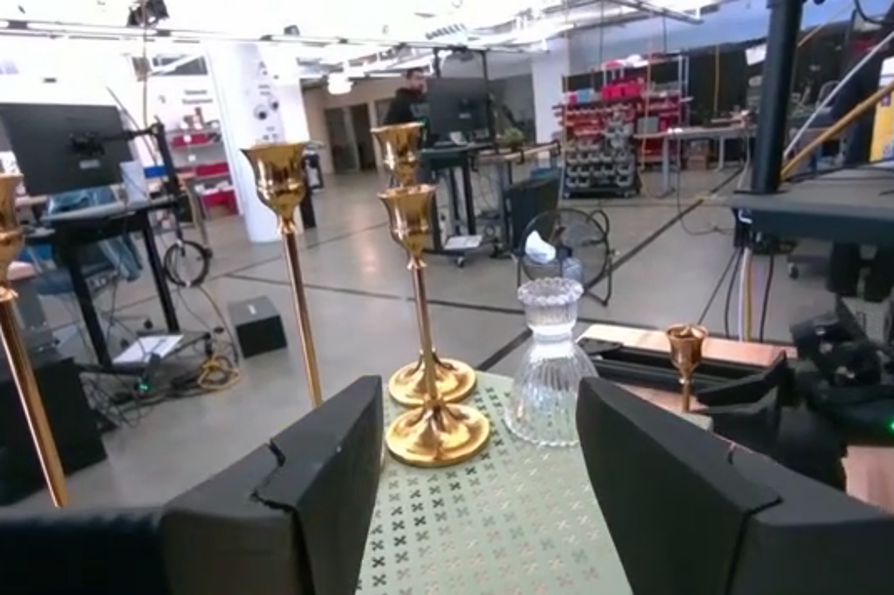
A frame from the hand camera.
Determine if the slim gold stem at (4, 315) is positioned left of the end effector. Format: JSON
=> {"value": true}
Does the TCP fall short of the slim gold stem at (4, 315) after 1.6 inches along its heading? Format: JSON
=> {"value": true}
